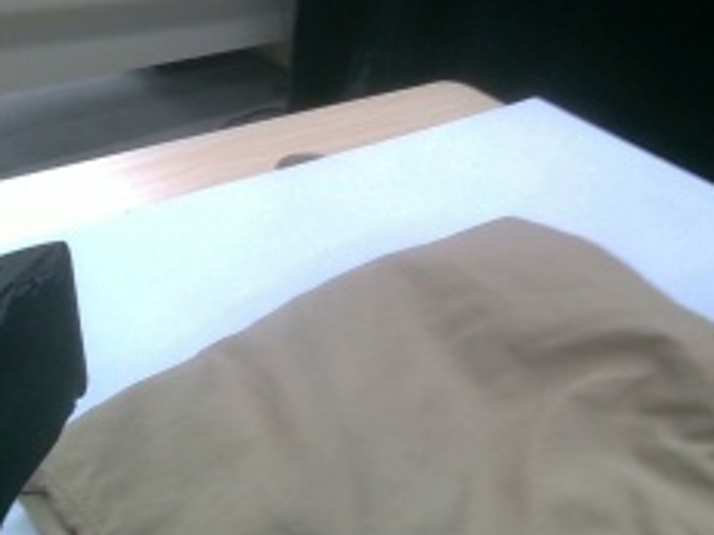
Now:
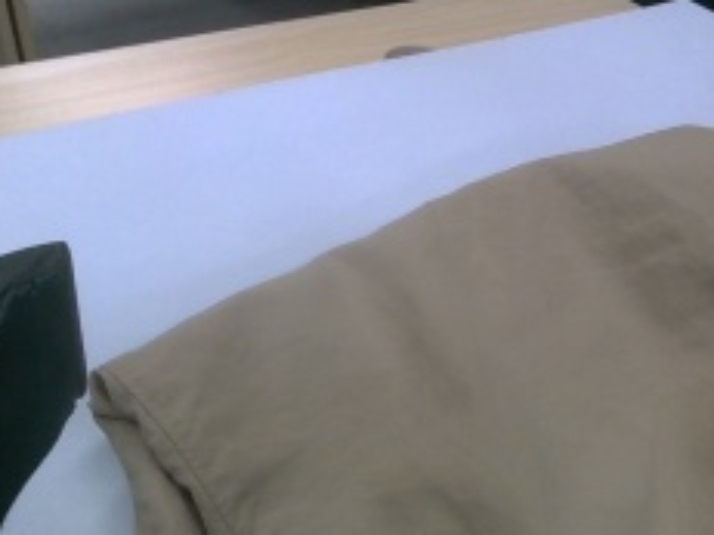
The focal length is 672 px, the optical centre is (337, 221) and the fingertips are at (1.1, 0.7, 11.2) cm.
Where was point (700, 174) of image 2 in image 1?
[506, 260]
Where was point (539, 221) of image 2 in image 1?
[382, 306]
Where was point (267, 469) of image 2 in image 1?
[152, 522]
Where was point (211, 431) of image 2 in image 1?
[107, 495]
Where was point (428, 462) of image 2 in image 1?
[277, 505]
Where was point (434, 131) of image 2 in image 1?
[312, 232]
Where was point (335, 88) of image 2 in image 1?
[230, 198]
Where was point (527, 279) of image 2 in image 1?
[370, 355]
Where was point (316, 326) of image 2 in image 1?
[197, 406]
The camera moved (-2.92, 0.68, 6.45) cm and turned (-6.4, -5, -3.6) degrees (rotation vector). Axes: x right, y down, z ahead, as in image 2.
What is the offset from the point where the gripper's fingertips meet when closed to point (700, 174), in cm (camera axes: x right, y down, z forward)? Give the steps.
Match in image 1: (506, 260)
Lens distortion: small
Corrected for the turn = (506, 260) rotated by (6.4, 5, 3.6) degrees = (569, 198)
Shift in x = 569 − 700 = -131 px
Pixels from centre = 569 − 337 = 232 px
Depth = (focal length × move right − pixels from centre × move ahead) / shift = (672 × (-2.92) − 232 × 6.45) / (-131) = (-1962.24 − 1496.4) / (-131) = -3458.64 / (-131) = 26.4 cm
Right of the camera = (x − centre x) × depth / focal length = (700 − 337) × 26.4 / 672 = 14.3 cm
Down from the camera = (y − centre y) × depth / focal length = (174 − 221) × 26.4 / 672 = -1.8 cm
From the fingertips = (right, down, depth) − fingertips = (14.3, -1.8, 26.4) − (1.1, 0.7, 11.2) = (13.2, -2.5, 15.2) cm
Between the fingers? no
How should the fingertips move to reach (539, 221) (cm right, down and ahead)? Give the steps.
Match in image 1: (382, 306)
Lens distortion: small
Corrected for the turn = (382, 306) rotated by (6.4, 5, 3.6) degrees = (438, 235)
Shift in x = 438 − 539 = -101 px
Pixels from centre = 438 − 337 = 101 px
Depth = (focal length × move right − pixels from centre × move ahead) / shift = (672 × (-2.92) − 101 × 6.45) / (-101) = (-1962.24 − 651.45) / (-101) = -2613.69 / (-101) = 25.9 cm
Right of the camera = (x − centre x) × depth / focal length = (539 − 337) × 25.9 / 672 = 7.8 cm
Down from the camera = (y − centre y) × depth / focal length = (221 − 221) × 25.9 / 672 = 0.0 cm
From the fingertips = (right, down, depth) − fingertips = (7.8, 0.0, 25.9) − (1.1, 0.7, 11.2) = (6.7, -0.7, 14.7) cm
Between the fingers? no
